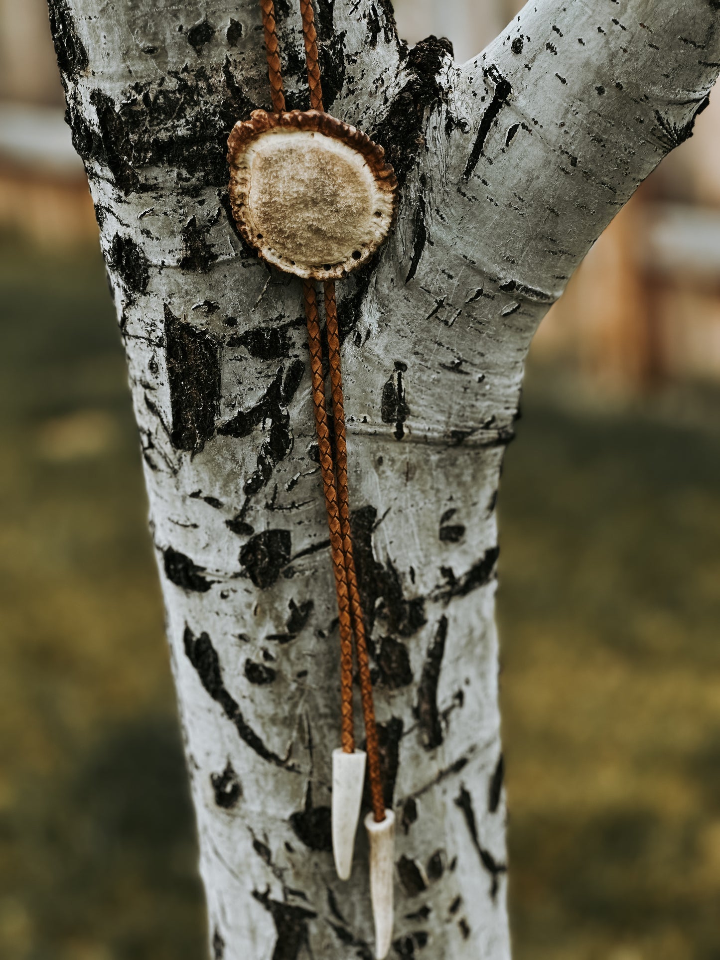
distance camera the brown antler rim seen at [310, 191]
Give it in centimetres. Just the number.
44

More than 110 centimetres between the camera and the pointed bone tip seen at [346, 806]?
No

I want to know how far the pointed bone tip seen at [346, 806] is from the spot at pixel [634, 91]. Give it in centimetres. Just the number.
25

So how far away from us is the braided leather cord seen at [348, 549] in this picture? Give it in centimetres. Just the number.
47

